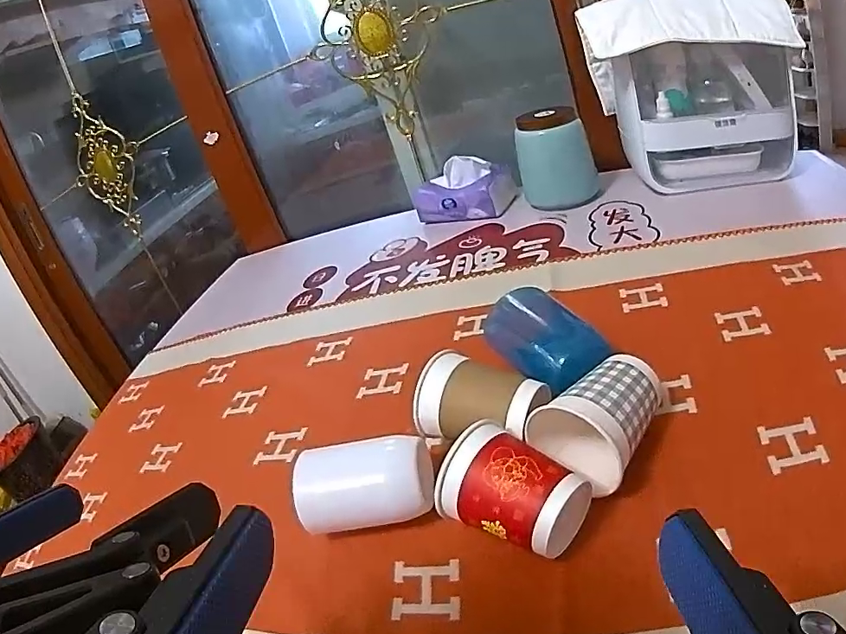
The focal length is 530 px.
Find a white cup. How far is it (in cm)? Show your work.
Location: (363, 494)
Edges: (355, 441), (369, 528)
Apparent span = √((369 - 355)² + (528 - 441)²) = 88 px
True span ≈ 6.5 cm
Distance from the camera = focal length · true span / apparent span = 530 · 6.5 / 88 = 39.1 cm
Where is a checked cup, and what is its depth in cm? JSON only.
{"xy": [595, 416], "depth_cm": 33.2}
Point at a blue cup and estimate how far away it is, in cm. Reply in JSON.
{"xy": [543, 336], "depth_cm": 43.6}
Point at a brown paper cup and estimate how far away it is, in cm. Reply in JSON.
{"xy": [476, 394], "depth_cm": 40.0}
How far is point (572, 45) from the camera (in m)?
0.810
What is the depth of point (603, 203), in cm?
78.0
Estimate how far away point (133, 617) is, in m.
0.073
